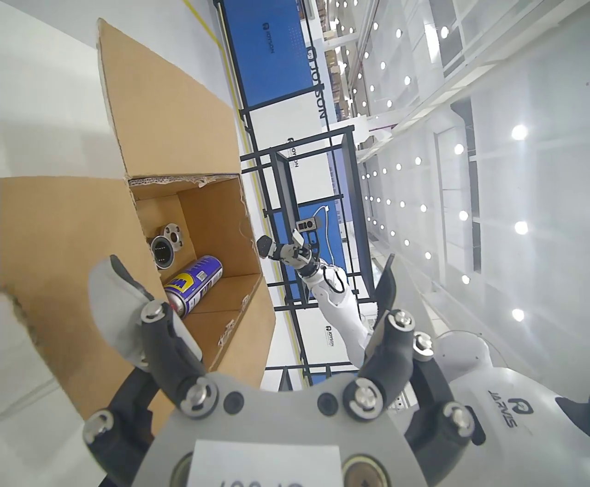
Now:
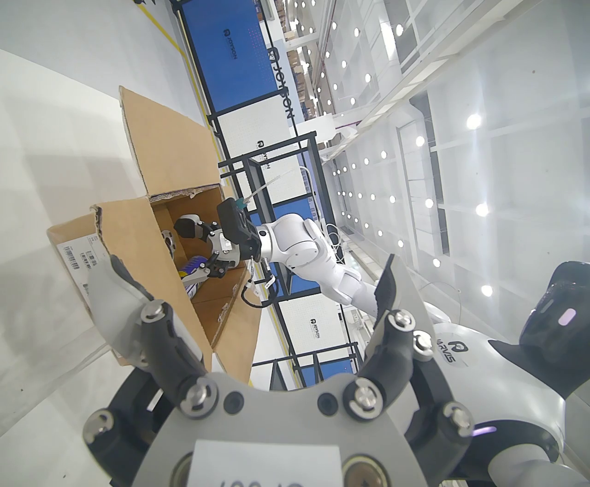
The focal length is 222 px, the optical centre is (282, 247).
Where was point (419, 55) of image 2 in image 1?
[464, 59]
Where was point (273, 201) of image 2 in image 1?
[298, 200]
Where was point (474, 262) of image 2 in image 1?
[508, 284]
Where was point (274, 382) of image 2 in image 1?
[283, 387]
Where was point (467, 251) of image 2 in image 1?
[501, 271]
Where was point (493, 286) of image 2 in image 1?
[526, 311]
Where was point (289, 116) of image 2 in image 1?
[322, 116]
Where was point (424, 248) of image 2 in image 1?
[453, 263]
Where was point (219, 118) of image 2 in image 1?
[251, 113]
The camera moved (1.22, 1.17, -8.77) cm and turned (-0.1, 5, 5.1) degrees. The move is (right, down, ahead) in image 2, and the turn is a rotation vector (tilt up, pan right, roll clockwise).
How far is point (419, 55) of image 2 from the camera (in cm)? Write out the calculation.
Same point in image 1: (464, 59)
Lens distortion: too large to triangulate
Depth by eye ≈ 347.0 cm
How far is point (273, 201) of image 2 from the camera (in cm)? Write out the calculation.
Same point in image 1: (298, 200)
Lens distortion: small
Corrected for the turn = (298, 200) rotated by (0.1, -5, -5.1) degrees = (274, 199)
Shift in y = 199 - 201 = -2 px, too small to triangulate
Depth by eye ≈ 326.8 cm
